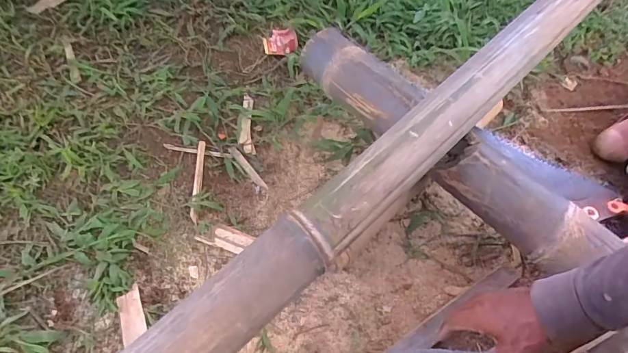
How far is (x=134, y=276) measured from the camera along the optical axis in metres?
0.64

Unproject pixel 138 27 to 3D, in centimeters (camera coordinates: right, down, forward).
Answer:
(-40.1, -34.0, 97.6)

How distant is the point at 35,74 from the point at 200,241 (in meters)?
0.53

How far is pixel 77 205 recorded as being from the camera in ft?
2.33

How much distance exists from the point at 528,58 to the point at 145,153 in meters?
0.67

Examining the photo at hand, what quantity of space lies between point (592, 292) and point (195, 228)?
54.8 centimetres

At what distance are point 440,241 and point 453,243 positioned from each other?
21mm

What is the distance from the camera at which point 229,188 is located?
766 mm

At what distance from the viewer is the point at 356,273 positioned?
0.67 m

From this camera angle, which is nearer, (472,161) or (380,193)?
(380,193)

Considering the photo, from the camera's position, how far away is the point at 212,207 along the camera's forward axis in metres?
0.72

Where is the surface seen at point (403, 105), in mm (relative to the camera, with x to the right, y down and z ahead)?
(143, -114, 685)

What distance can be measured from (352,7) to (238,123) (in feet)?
1.47

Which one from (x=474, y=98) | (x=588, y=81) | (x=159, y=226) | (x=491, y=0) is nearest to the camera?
(x=474, y=98)

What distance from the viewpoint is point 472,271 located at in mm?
677

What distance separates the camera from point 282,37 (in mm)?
965

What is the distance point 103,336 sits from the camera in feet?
1.94

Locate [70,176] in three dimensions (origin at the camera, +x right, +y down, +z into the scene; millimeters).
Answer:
(-421, -1, 738)

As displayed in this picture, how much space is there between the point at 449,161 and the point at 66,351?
0.60 meters

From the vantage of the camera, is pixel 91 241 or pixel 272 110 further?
pixel 272 110

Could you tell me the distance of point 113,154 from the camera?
0.77m

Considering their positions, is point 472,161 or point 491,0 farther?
point 491,0

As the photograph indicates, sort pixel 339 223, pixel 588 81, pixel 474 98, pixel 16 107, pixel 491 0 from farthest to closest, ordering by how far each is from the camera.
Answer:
pixel 491 0 > pixel 588 81 > pixel 16 107 > pixel 474 98 > pixel 339 223
